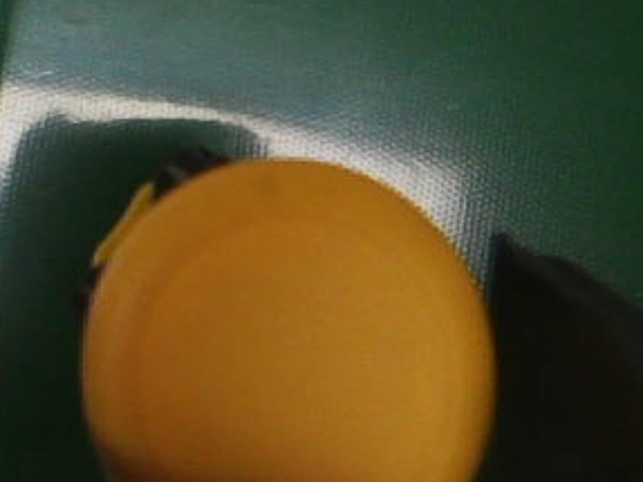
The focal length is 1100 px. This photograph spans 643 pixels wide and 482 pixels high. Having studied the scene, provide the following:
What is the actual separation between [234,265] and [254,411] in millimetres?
14

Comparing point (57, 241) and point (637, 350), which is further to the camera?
point (57, 241)

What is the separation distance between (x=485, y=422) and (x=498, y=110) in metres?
0.080

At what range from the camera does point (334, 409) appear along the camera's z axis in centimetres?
10.7

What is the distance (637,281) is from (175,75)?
0.082 metres

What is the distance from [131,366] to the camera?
10.7 centimetres

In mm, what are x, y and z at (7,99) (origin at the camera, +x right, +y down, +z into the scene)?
(-50, -22, 171)

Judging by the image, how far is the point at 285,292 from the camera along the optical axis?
0.349ft

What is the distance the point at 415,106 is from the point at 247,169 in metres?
0.073

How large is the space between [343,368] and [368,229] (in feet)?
0.045

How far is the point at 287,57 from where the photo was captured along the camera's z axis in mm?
176

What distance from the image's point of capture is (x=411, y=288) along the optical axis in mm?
109

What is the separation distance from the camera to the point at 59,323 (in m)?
0.174

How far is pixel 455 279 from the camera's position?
0.112 m

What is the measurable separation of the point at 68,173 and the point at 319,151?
40 millimetres

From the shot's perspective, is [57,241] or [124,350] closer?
[124,350]

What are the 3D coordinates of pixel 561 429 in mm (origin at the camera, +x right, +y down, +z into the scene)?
(23, 18, 114)

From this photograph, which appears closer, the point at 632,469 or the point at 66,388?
the point at 632,469

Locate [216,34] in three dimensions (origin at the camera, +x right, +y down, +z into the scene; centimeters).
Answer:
(-1.7, -3.3, 17.4)

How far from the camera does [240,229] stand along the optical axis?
0.107 meters

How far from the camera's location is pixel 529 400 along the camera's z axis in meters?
0.122
